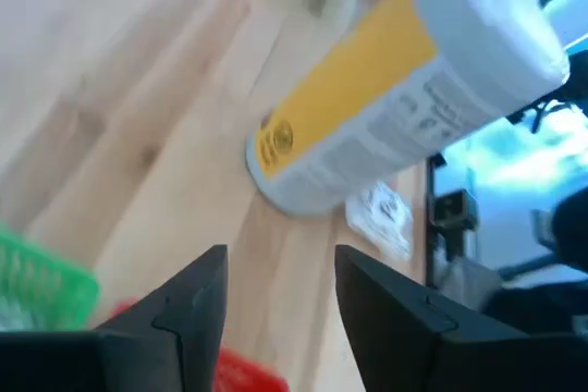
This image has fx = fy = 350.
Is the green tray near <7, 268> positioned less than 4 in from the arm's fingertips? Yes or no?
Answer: no
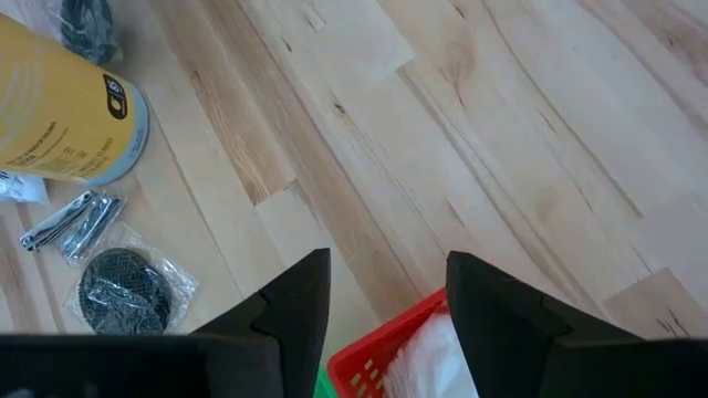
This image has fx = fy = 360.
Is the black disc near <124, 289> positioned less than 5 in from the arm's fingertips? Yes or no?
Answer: no
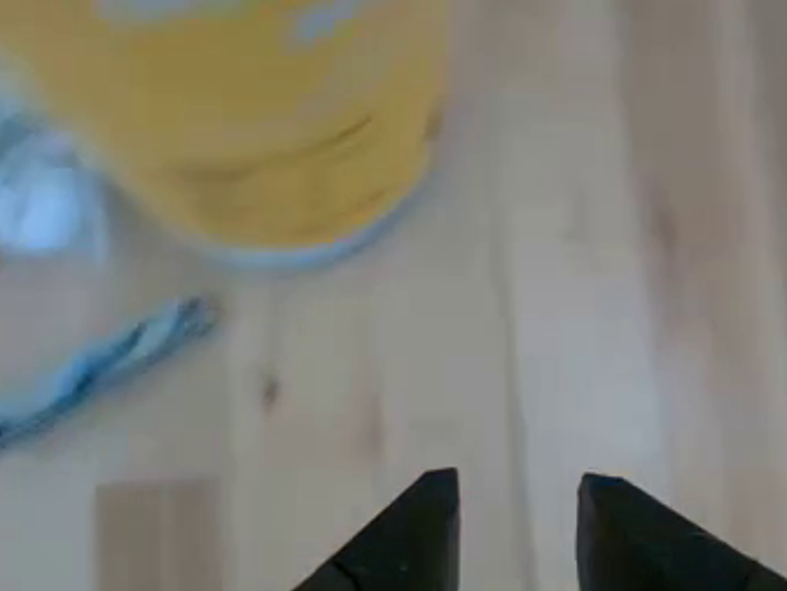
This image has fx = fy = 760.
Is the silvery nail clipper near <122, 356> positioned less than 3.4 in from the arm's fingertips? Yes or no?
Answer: no
